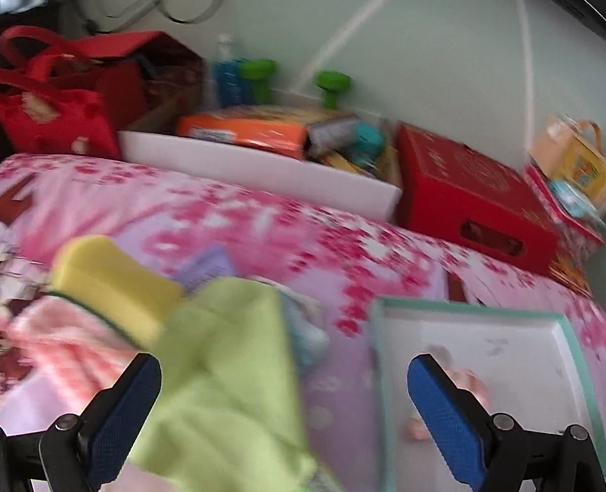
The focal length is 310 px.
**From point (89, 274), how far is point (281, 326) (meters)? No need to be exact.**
0.13 meters

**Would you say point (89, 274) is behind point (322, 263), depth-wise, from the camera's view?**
no

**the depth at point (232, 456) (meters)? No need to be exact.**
0.15 meters

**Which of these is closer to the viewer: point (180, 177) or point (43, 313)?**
point (43, 313)

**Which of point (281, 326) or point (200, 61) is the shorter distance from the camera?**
point (281, 326)

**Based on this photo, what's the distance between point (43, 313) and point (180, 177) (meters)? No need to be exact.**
0.26 meters

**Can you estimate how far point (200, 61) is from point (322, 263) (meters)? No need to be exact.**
0.55 meters

